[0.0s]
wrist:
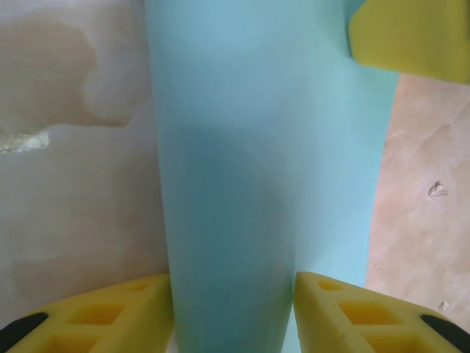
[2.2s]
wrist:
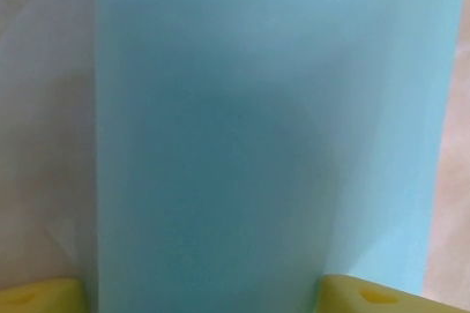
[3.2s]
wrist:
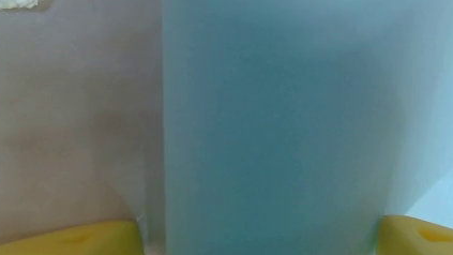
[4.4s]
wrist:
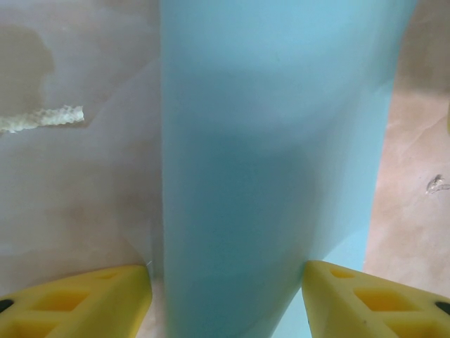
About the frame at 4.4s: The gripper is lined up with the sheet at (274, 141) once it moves 2 centimetres to the right and 4 centimetres up.
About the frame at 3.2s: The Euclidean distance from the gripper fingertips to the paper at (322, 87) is 4 centimetres.
